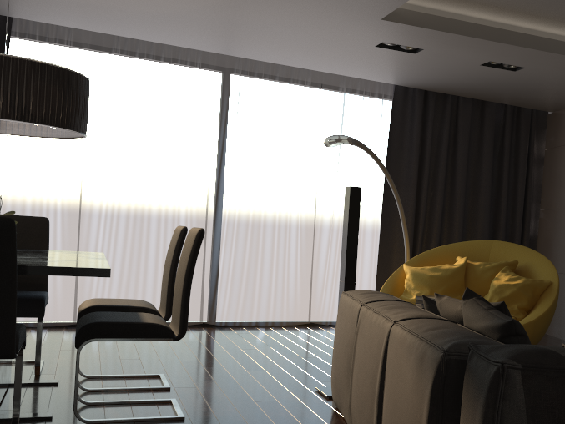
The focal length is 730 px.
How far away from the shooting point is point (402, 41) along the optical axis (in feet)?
18.7

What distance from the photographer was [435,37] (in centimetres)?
550

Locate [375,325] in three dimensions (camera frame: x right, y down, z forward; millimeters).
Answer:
(385, 475, 3061)

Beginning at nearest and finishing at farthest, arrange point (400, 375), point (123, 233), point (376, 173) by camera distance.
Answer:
point (400, 375)
point (123, 233)
point (376, 173)

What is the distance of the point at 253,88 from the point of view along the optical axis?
7418mm

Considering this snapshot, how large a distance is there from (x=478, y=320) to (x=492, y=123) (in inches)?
224

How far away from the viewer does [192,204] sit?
7.22m

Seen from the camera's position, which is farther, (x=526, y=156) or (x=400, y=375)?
(x=526, y=156)

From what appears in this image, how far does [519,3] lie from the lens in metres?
5.06

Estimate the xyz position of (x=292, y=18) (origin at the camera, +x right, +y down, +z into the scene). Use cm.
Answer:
(8, -139, 543)

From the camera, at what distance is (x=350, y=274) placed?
4.45 meters

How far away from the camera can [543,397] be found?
178 cm

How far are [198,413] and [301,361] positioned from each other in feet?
5.61

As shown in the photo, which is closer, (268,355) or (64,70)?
(64,70)

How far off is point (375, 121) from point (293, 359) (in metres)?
3.16

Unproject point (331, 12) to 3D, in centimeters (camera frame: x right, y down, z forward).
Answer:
(35, -138, 516)

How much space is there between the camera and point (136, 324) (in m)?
3.74

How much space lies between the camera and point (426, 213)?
7733 mm

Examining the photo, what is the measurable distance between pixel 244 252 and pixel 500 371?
561cm

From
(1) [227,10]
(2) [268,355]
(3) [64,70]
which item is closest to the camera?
(3) [64,70]

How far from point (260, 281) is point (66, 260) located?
368cm

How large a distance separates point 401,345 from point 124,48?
17.0ft

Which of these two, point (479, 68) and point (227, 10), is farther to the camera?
point (479, 68)
